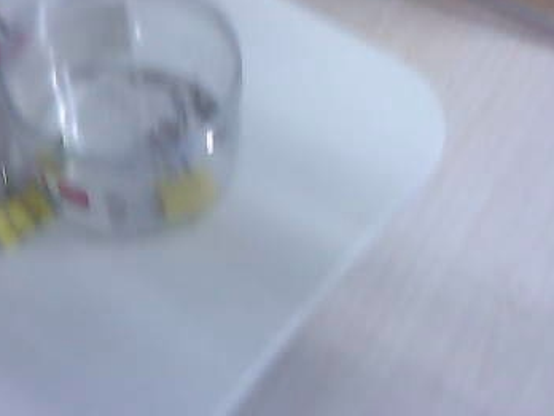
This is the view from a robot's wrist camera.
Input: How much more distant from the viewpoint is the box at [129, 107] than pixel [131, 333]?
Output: 2.1 inches.
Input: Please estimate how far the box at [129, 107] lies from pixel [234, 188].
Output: 2.7 inches.
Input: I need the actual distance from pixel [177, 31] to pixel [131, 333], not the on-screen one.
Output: 6.4 inches.
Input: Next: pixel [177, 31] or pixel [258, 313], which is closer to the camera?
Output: Pixel [258, 313].
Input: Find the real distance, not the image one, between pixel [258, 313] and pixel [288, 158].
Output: 3.2 inches.
